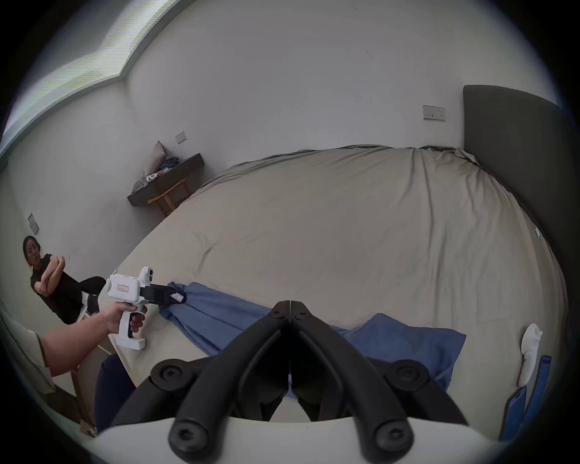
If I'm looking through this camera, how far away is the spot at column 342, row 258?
38.5 cm
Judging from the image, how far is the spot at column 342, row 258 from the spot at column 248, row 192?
61.7 cm
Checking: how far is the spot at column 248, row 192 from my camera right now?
83.5 cm
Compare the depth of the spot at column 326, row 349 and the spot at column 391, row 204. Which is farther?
the spot at column 391, row 204
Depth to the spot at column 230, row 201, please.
80.2 cm
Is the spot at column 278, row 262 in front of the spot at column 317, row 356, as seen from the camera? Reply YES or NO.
NO
